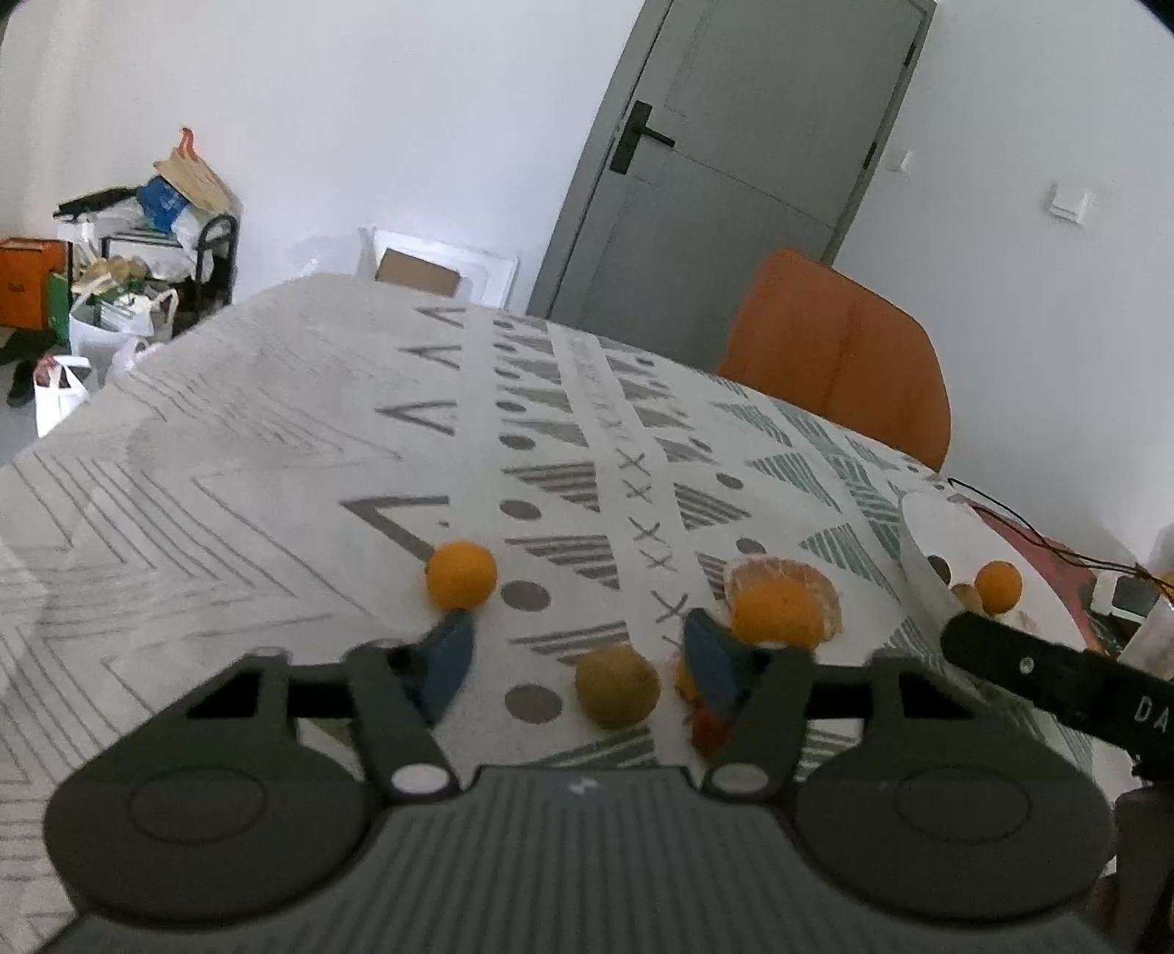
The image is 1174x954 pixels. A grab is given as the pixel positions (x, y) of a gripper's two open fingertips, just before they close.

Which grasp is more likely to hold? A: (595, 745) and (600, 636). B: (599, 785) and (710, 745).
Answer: A

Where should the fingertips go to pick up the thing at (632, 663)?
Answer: [[610, 641], [615, 747]]

